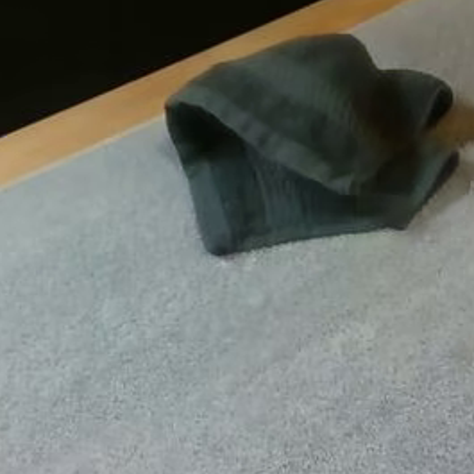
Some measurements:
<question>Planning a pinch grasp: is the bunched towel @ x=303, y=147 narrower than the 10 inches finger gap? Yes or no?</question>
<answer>Yes</answer>
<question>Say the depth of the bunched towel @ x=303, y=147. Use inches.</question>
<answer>~24.6 inches</answer>
